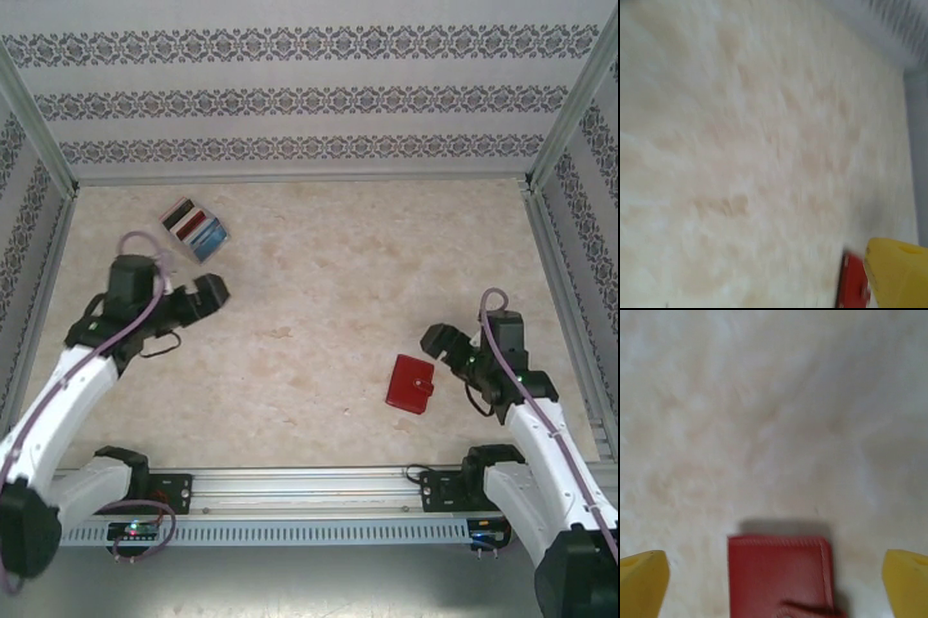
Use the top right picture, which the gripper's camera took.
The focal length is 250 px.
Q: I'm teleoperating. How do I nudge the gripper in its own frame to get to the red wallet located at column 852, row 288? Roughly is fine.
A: Right 19cm, down 31cm and forward 21cm
